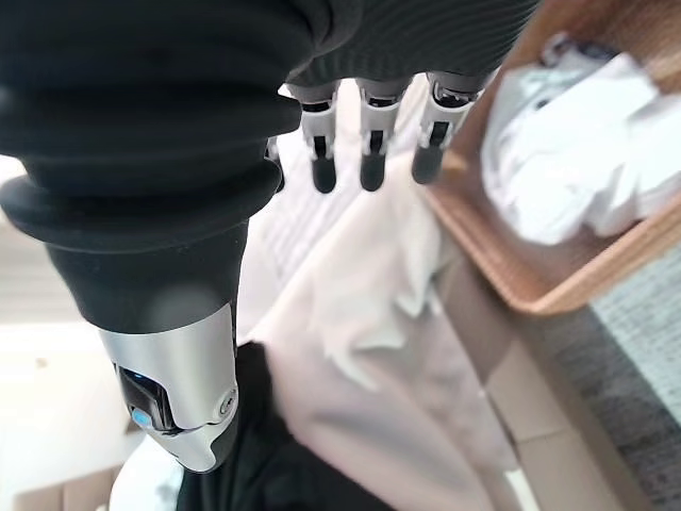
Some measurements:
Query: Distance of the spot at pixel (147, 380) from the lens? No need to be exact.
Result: 7 centimeters
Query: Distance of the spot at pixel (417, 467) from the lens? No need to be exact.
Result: 36 centimeters
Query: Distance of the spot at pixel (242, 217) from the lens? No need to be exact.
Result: 6 centimeters
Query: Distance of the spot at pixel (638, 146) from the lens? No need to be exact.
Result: 33 centimeters
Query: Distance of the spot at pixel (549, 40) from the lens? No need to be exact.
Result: 42 centimeters
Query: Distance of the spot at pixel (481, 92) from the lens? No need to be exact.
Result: 12 centimeters
